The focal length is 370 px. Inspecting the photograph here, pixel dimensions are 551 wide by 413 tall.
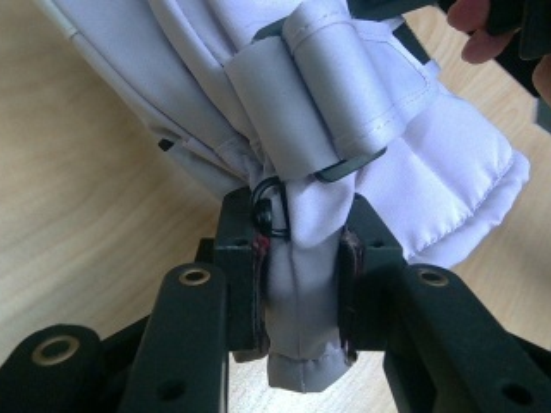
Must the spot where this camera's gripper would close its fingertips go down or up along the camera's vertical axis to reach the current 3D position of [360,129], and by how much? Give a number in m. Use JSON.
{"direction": "up", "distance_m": 0.022}

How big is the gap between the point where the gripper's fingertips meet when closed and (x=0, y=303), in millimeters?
116

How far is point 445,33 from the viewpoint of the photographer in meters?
0.364

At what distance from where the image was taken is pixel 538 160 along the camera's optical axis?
1.061 feet

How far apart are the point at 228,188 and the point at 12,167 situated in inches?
4.45

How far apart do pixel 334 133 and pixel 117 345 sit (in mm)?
59

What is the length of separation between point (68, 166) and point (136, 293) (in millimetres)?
69

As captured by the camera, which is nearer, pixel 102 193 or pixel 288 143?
pixel 288 143

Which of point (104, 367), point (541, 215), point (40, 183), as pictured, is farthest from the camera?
point (541, 215)

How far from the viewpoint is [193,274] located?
0.073 metres

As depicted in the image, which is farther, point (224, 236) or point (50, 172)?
point (50, 172)

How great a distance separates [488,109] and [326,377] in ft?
1.047

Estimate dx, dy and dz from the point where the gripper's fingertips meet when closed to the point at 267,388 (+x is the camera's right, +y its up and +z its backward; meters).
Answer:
(-0.008, -0.072, -0.049)

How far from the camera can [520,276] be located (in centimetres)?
25.4

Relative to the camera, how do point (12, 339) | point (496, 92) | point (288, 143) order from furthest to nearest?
point (496, 92) > point (12, 339) > point (288, 143)

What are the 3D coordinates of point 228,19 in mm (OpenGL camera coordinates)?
(-11, 44, -86)

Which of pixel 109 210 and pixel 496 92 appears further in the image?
pixel 496 92

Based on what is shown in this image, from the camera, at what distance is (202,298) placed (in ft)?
0.215

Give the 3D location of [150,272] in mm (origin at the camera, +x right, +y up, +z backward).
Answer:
(-56, -30, -164)

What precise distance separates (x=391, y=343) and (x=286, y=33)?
68 millimetres

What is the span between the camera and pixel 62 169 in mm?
168

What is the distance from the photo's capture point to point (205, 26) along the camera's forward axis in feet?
0.289

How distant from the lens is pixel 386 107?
0.258 feet

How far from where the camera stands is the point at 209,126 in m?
0.098

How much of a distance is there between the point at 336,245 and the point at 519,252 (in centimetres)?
23.3

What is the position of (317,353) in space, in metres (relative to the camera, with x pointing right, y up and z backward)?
(0.010, -0.035, -0.090)

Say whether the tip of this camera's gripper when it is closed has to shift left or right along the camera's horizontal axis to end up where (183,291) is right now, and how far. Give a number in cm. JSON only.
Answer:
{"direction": "left", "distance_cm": 2.1}
